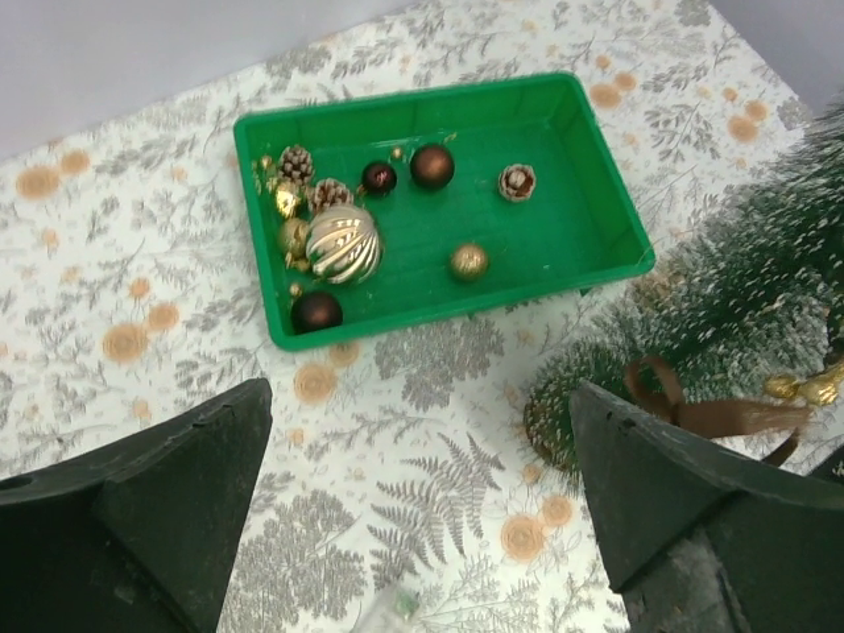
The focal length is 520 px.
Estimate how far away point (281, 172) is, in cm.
51.9
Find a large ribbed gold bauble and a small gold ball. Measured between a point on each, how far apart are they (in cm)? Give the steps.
Large ribbed gold bauble: pixel (344, 243), depth ≈ 45.9 cm
Small gold ball: pixel (468, 261), depth ≈ 50.5 cm
Gap in the image plane ≈ 11.5 cm
Depth gap = 50.5 - 45.9 = 4.6 cm
Straight-line distance = √(gap in the image plane² + depth gap²) = √(11.5² + 4.6²) = 12.4 cm
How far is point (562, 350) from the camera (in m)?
0.525
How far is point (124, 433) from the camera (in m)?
0.455
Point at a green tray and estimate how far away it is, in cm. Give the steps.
Pixel: (567, 218)
Edges: (252, 236), (616, 168)
Size in the image = √((616 - 252)² + (236 - 168)²) = 370 px
Real size ≈ 37.0 cm
Distance from the camera = focal length · real size / size in the image = 520 · 37.0 / 370 = 52.0 cm
